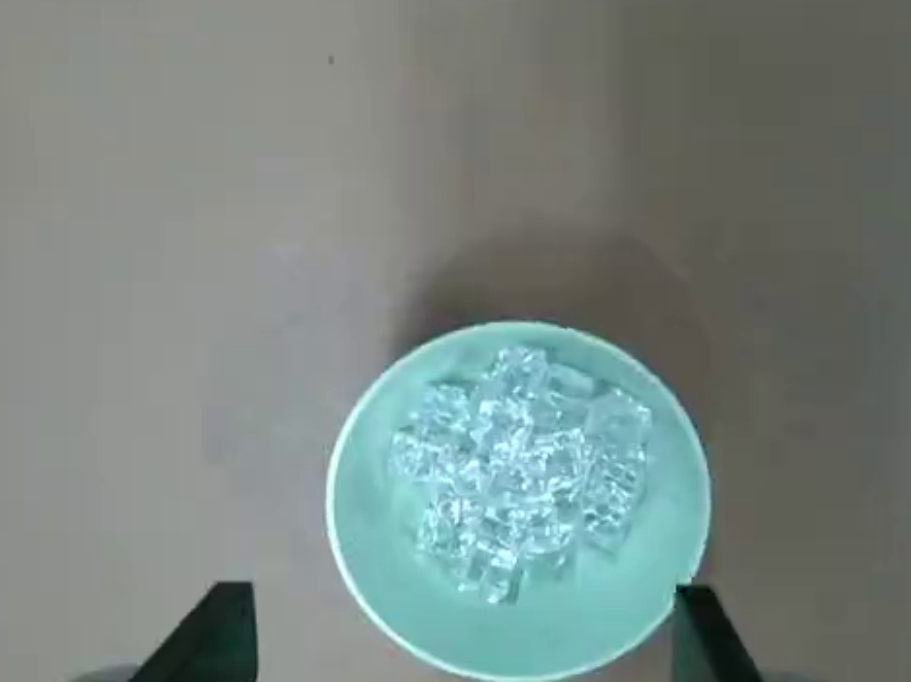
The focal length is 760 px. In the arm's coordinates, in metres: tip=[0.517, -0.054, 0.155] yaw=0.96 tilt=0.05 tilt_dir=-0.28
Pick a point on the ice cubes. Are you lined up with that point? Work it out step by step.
Ice cubes: at (519, 463)
Where the gripper would land: (486, 426)
Offset right in the image ≈ 0.013 m
Offset up in the image ≈ -0.015 m
Image right, in the arm's axes = (cos(yaw), sin(yaw)) = (cos(0.96), sin(0.96)) = (0.574, 0.819)
Image up, in the arm's axes = (-sin(yaw), cos(yaw)) = (-0.819, 0.574)
Move = offset right × image right + offset up × image up = 0.013 × (0.574, 0.819) + (-0.015) × (-0.819, 0.574) = (0.020, 0.002) m
Target = tip + move = (0.517, -0.054) + (0.020, 0.002) = (0.537, -0.052) m
Distance to move = √(0.020² + 0.002²) = 0.02010 m
Lined up (within 0.02 m)? 0.02010 ≥ 0.02, so no
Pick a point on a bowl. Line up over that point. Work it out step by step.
Bowl: at (340, 556)
Where the gripper would land: (486, 426)
Offset right in the image ≈ -0.052 m
Offset up in the image ≈ -0.040 m
Image right, in the arm's axes = (cos(yaw), sin(yaw)) = (cos(0.96), sin(0.96)) = (0.574, 0.819)
Image up, in the arm's axes = (-sin(yaw), cos(yaw)) = (-0.819, 0.574)
Move = offset right × image right + offset up × image up = -0.052 × (0.574, 0.819) + (-0.040) × (-0.819, 0.574) = (0.003, -0.066) m
Target = tip + move = (0.517, -0.054) + (0.003, -0.066) = (0.520, -0.120) m
Distance to move = √(0.003² + (-0.066)²) = 0.066 m
Lined up already (within 0.02 m)? 0.066 ≥ 0.02, so no
